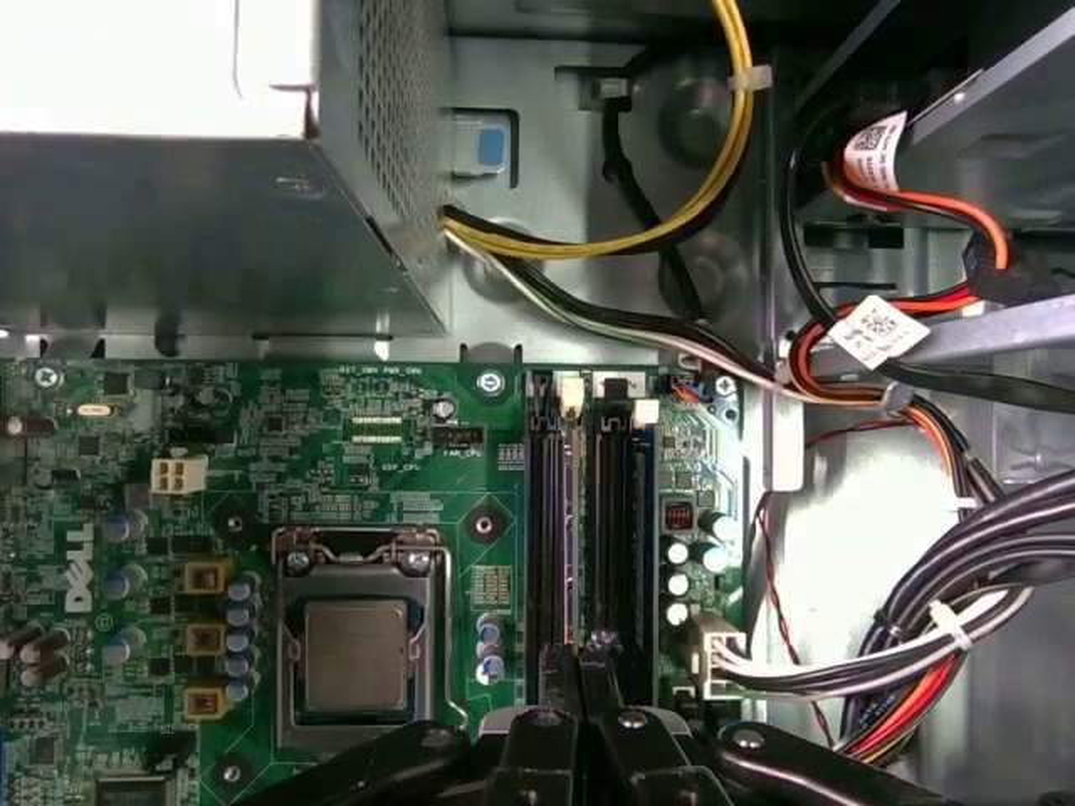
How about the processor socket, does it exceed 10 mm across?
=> Yep.
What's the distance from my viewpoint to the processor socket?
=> About 196 mm.
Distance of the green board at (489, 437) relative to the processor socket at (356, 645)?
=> About 73 mm.
